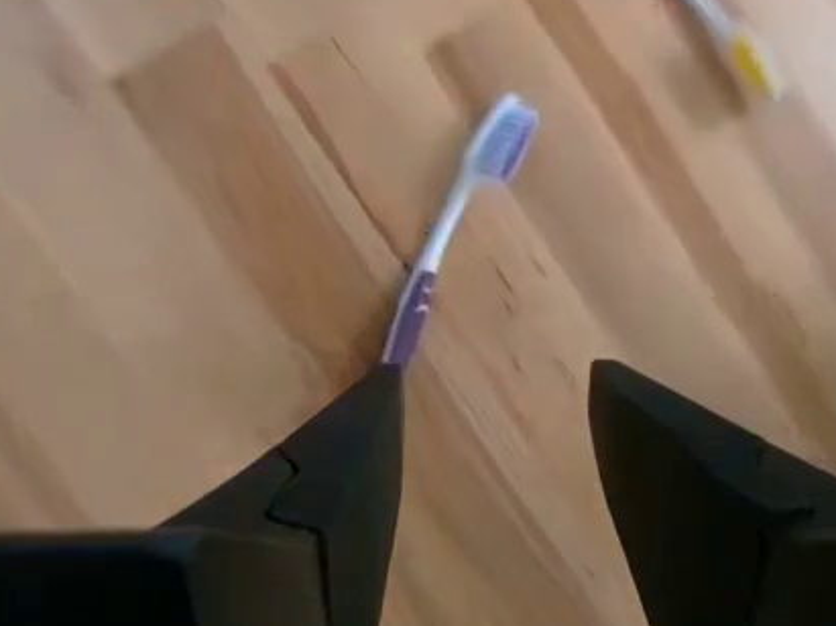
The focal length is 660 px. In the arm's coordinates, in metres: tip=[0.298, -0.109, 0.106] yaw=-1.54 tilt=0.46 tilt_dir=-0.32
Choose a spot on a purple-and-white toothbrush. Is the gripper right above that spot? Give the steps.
Purple-and-white toothbrush: pixel (413, 297)
Where the gripper would land: (420, 349)
Error right in the picture ≈ -0.003 m
Error up in the picture ≈ 0.017 m
Picture right, in the arm's axes = (cos(yaw), sin(yaw)) = (cos(-1.54), sin(-1.54)) = (0.031, -1.000)
Picture up, in the arm's axes = (-sin(yaw), cos(yaw)) = (1.000, 0.031)
Move = error right * picture right + error up * picture up = -0.003 * (0.031, -1.000) + 0.017 * (1.000, 0.031) = (0.017, 0.004) m
New position = tip + move = (0.298, -0.109) + (0.017, 0.004) = (0.315, -0.105) m
Length of the move = sqrt(0.017^2 + 0.004^2) = 0.017 m
Lined up (within 0.02 m)? 0.017 < 0.02, so yes
